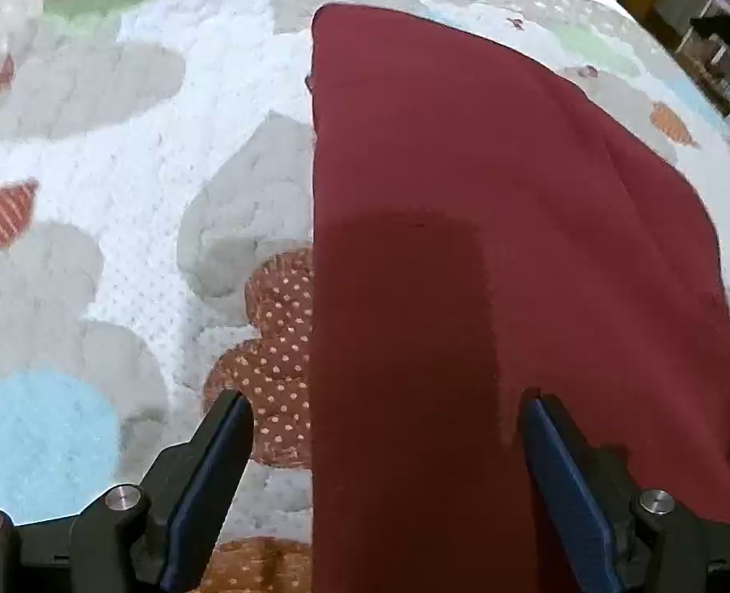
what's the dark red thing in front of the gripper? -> folded cloth, maybe a garment
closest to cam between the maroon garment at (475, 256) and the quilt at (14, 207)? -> The maroon garment
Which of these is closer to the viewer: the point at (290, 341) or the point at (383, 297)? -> The point at (383, 297)
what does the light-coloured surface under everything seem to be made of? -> It looks like quilted, padded fabric.
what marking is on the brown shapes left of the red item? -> small pale polka dots
